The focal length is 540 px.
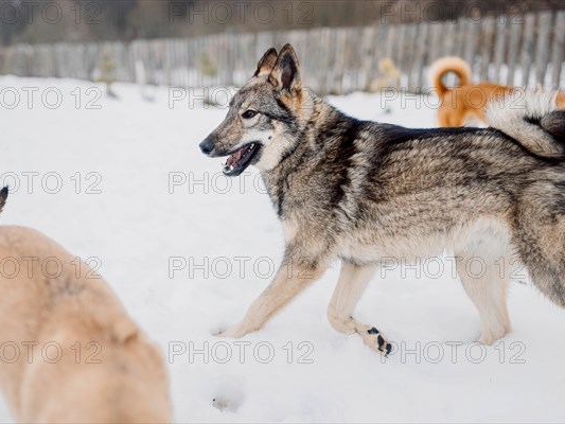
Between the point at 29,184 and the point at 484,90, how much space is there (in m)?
5.00

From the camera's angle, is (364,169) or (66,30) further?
(66,30)

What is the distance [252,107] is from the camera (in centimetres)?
352

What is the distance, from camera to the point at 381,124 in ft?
11.4

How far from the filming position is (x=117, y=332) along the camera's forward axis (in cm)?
178

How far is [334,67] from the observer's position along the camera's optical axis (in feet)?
34.2

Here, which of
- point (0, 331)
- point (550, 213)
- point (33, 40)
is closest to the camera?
point (0, 331)

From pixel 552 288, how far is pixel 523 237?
0.97 ft

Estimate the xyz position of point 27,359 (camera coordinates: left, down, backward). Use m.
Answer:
(0.86, 0.50, -1.81)

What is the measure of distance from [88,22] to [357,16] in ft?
45.4

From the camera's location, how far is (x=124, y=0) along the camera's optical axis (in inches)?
969

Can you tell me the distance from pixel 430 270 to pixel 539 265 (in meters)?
1.55

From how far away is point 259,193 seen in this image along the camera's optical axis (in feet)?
19.5

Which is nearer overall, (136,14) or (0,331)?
(0,331)

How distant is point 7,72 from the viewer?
57.5ft

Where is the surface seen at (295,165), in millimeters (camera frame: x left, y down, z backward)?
(-79, -289, -3402)

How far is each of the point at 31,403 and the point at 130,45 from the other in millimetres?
13970

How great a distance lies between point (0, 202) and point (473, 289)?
2812mm

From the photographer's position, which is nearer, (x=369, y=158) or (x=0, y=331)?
(x=0, y=331)

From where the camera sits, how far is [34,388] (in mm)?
1697

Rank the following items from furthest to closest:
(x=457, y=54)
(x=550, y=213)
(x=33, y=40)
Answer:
(x=33, y=40) > (x=457, y=54) > (x=550, y=213)

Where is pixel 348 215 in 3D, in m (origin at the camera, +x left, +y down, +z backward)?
(-0.39, 0.02, -3.24)

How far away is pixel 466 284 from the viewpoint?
3.47 metres
